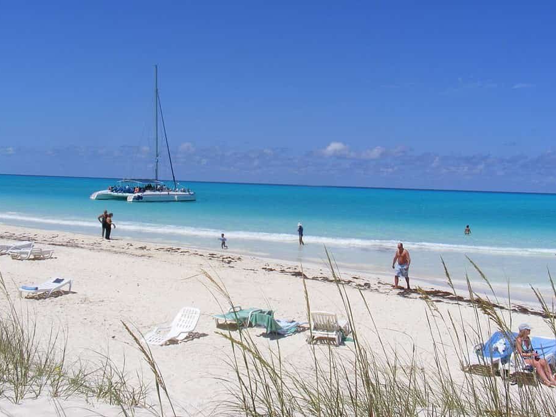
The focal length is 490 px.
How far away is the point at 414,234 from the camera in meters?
32.4

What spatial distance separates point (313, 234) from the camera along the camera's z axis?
30.2 m

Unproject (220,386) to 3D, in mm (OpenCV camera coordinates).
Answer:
(-667, 2059, 5605)

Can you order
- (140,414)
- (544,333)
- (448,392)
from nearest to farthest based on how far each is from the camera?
(448,392) < (140,414) < (544,333)

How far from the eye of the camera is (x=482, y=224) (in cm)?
4620

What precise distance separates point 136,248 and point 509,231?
30201 millimetres

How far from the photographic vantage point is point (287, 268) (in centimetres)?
1673

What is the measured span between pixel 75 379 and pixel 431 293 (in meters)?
11.1

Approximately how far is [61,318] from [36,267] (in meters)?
6.22

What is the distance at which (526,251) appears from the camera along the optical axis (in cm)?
2549

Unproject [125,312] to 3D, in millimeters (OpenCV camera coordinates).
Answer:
(-3000, 2051, 9513)

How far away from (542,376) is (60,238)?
22.6 meters

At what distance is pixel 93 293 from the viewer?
10.9m

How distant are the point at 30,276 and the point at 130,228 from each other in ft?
56.6

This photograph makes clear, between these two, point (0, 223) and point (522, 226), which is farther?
point (522, 226)

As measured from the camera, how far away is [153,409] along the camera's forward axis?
12.1ft

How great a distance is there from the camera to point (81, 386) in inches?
149

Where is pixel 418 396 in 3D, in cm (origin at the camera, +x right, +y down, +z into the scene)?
(77, 102, 267)

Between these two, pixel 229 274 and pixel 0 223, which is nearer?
pixel 229 274

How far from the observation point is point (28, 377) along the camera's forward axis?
384cm

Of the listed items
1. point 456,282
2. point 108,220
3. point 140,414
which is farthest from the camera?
point 108,220

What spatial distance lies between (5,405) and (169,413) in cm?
121

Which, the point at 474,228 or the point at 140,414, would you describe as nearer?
the point at 140,414
